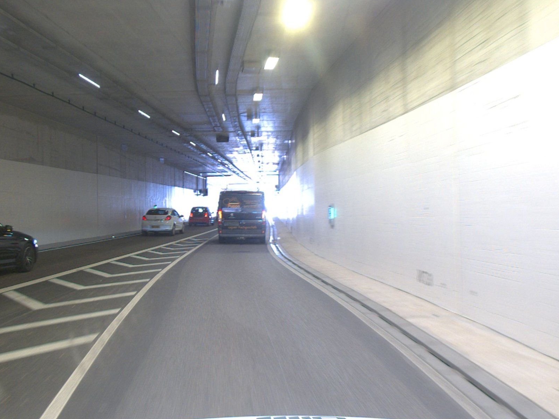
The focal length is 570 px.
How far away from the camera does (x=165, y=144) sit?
33.1m

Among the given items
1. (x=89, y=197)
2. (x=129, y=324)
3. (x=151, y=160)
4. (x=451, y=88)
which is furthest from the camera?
(x=151, y=160)

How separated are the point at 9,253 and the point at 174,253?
732cm

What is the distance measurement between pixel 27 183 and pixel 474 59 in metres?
18.1

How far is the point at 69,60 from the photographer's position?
13.5 meters

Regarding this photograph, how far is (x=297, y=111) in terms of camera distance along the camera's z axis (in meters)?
22.5

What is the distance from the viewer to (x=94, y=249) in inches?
817

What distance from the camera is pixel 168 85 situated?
17306 millimetres

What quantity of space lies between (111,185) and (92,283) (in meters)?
20.1

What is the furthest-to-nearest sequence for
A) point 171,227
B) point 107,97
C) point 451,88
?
point 171,227
point 107,97
point 451,88

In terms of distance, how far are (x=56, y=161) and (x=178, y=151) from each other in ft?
46.8

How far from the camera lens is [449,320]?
7.46m

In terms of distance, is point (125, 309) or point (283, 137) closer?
point (125, 309)

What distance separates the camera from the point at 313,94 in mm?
18289

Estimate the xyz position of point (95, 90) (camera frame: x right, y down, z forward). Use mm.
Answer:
(-5630, -3468, 17194)

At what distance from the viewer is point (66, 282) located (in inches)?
454

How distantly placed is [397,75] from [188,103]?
11395 mm

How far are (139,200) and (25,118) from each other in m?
15.5

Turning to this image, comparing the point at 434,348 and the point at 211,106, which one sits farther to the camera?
the point at 211,106

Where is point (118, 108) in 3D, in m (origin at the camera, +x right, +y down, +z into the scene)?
(-5.70, -3.41, 19.91)

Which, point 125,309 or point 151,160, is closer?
point 125,309

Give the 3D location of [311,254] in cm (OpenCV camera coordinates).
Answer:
(101, 136, 1812)

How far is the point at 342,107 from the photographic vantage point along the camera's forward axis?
14.3m
